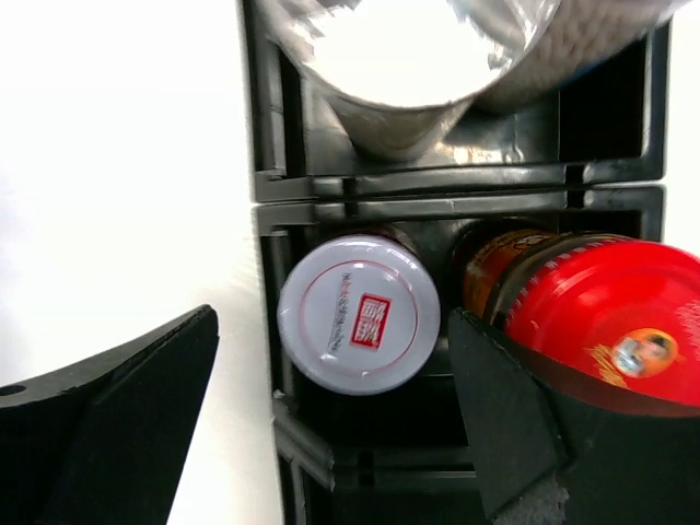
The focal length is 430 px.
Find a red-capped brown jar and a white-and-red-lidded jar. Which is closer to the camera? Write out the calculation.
Red-capped brown jar: pixel (613, 323), depth ≈ 11.6 cm
White-and-red-lidded jar: pixel (359, 315), depth ≈ 16.1 cm
Comparison: 11.6 < 16.1
Closer to the camera: red-capped brown jar
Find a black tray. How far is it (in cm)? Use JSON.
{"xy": [317, 200], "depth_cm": 18.0}
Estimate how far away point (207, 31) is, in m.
0.24
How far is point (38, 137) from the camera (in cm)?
26.3
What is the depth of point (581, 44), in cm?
13.6
